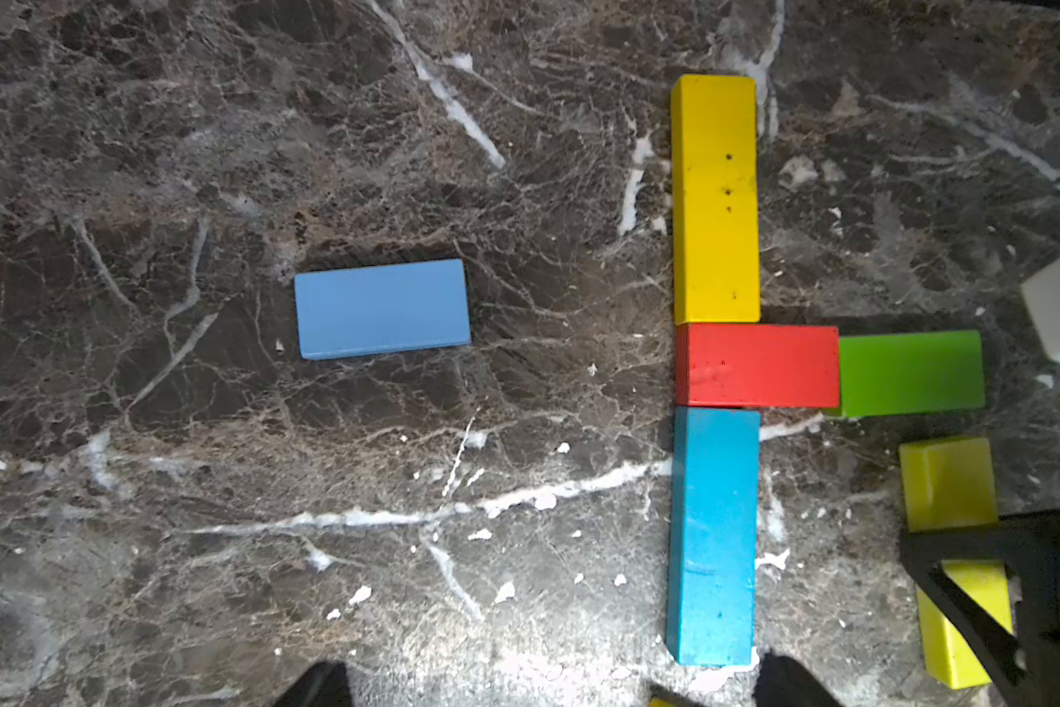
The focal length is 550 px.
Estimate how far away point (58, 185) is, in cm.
20.4
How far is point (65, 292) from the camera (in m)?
0.20
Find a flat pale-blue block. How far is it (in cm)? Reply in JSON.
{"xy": [384, 309], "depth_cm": 19.9}
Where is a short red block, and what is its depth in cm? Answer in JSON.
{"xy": [759, 365], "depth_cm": 20.9}
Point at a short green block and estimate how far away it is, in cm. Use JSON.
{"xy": [911, 371], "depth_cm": 21.4}
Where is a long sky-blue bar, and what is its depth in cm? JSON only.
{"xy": [714, 537], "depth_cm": 20.6}
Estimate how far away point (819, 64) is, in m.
0.23
